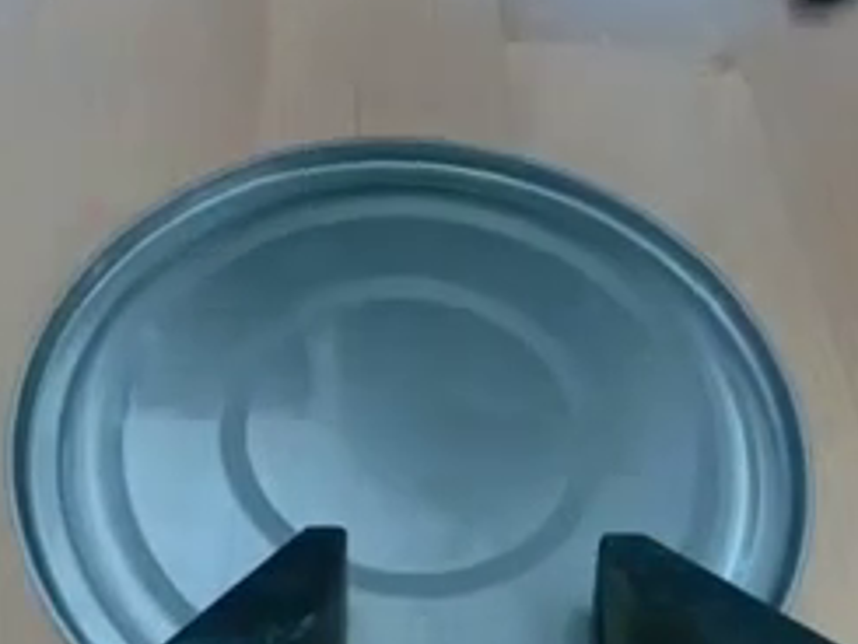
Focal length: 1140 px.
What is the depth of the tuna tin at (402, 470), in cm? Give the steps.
Physical size ≈ 6.6 cm
Edge pixels: (129, 231), (590, 635)
Apparent size = √((590 - 129)² + (635 - 231)²) = 613 px
Distance = focal length · physical size / apparent size = 1140 · 6.6 / 613 = 12.3 cm
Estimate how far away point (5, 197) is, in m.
0.178
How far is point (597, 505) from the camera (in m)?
0.114
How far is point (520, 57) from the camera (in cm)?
20.7
